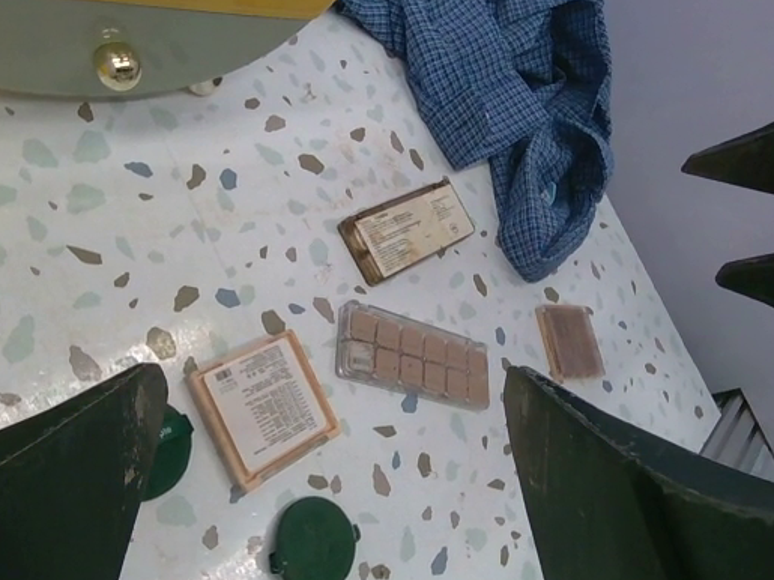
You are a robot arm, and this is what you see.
[request] How far does the palette at (391, 352) sit to either side of the jaws, in centimetres? Use a full sentence.
[reply] Compared with the fingertips, the palette at (391, 352) sits off to the side by 2.7 cm to the right.
[request] In this image, is the green disc at (314, 555) less than 9 cm from the tips of the fingers? True or false?
[reply] False.
[request] fingertips to the palette at (391, 352), forward component along the approach axis only, in centimetres? Use a full sentence.
[reply] The axial distance from the jaws to the palette at (391, 352) is 14.8 cm.
